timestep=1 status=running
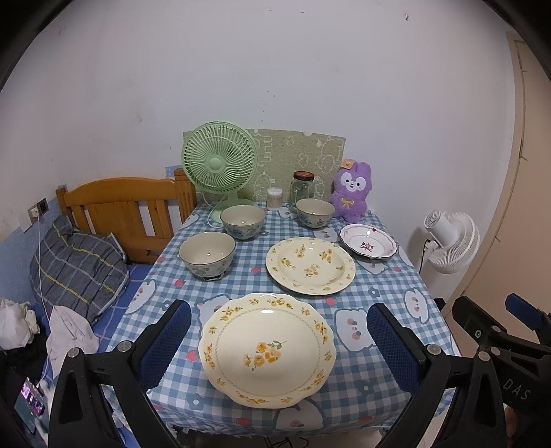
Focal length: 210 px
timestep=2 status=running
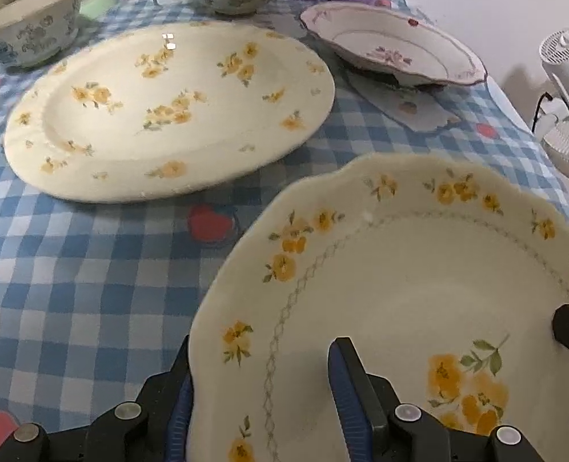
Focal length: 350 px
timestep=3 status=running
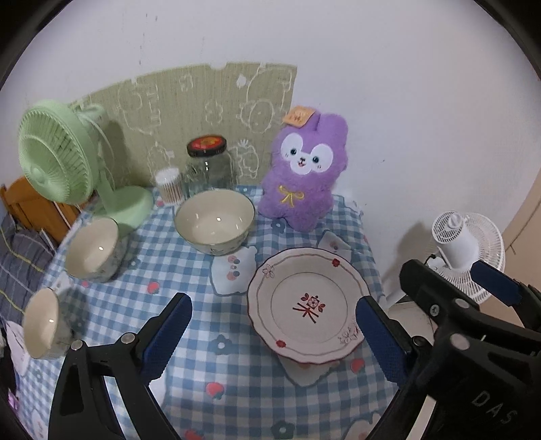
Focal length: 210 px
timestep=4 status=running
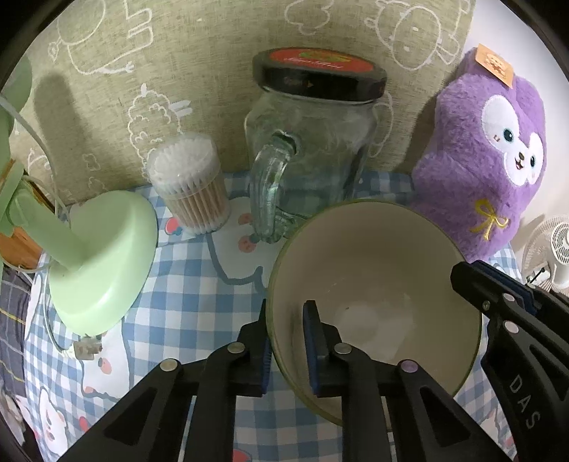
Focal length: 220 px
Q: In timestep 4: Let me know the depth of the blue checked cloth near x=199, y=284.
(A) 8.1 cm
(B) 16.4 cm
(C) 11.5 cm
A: (B) 16.4 cm
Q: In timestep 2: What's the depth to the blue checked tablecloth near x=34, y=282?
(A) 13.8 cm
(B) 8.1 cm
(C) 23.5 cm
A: (A) 13.8 cm
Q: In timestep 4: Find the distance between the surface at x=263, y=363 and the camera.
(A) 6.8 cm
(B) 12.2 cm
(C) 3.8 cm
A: (A) 6.8 cm
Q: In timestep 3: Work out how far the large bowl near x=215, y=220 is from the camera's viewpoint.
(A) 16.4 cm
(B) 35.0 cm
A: (B) 35.0 cm
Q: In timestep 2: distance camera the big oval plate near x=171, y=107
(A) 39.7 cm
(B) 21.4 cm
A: (B) 21.4 cm
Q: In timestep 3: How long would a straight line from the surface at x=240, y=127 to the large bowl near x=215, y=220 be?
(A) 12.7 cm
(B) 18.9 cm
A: (B) 18.9 cm
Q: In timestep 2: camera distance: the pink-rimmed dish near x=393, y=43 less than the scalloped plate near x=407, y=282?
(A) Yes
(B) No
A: (B) No
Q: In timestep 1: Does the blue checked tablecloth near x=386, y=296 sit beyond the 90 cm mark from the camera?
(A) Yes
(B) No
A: (B) No
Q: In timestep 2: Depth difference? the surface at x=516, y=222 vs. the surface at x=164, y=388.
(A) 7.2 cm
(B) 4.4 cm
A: (A) 7.2 cm
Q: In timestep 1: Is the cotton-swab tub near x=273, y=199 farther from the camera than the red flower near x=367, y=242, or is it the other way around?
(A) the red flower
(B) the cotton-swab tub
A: (B) the cotton-swab tub
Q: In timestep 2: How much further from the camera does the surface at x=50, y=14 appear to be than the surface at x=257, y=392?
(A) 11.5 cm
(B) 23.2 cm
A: (A) 11.5 cm
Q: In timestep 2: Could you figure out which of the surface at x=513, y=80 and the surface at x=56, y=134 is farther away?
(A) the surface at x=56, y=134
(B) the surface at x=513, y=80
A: (B) the surface at x=513, y=80
